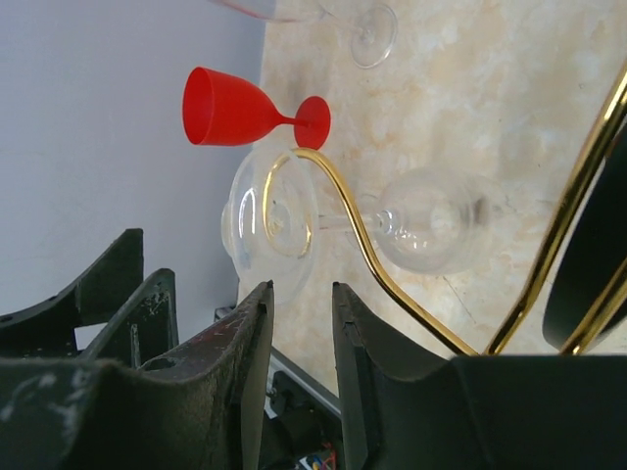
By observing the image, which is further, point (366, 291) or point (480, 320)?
point (366, 291)

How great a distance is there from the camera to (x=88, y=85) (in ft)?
1.690

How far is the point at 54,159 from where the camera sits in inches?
20.20

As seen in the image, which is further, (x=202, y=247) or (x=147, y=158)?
(x=202, y=247)

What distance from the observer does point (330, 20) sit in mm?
488

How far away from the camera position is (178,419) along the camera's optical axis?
4.9 cm

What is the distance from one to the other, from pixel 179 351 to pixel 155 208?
58.9 cm

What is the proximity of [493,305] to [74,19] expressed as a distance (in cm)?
59.7

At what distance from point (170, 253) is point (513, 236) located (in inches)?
21.04

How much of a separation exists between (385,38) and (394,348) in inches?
16.76

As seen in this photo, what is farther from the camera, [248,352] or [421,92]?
[421,92]

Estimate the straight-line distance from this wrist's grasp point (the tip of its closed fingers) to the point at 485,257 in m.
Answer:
0.265

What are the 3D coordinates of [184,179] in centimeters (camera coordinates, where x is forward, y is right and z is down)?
(64.2, -21.6, -9.8)

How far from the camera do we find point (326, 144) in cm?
50.6

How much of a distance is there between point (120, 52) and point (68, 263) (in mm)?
312

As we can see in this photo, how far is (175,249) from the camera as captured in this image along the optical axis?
0.667 m

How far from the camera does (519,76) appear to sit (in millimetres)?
326

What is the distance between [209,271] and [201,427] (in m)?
0.694

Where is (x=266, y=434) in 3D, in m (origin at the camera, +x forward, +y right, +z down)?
(0.459, -0.056, 0.236)

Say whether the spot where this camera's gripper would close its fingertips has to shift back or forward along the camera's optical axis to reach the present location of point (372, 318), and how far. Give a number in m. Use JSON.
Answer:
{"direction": "back", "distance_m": 0.044}

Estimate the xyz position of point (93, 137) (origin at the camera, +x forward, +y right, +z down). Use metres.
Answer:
(0.537, -0.310, -0.142)

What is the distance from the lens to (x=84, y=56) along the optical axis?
1.650 ft

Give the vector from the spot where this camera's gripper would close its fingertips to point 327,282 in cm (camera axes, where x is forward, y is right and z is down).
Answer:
(36.9, 2.3, 3.9)

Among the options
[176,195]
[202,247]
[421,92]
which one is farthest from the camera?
[202,247]

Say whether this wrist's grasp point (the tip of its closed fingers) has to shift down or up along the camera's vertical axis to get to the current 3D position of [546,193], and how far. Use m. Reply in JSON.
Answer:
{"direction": "up", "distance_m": 0.057}

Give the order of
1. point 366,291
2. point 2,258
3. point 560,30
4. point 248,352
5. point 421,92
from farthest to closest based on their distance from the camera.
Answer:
point 2,258 > point 366,291 > point 421,92 > point 560,30 > point 248,352

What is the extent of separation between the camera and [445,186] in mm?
383
